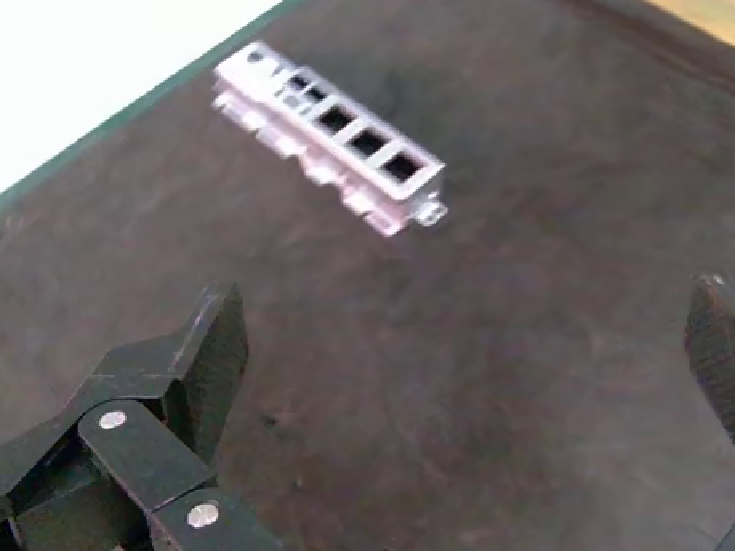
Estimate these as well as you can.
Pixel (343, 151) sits 12.6 inches from the camera.
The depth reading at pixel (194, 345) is 5.1 inches.
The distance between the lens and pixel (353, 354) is 11.6 inches.
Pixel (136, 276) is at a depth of 12.3 inches.
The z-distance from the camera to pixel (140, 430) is 4.1 inches.
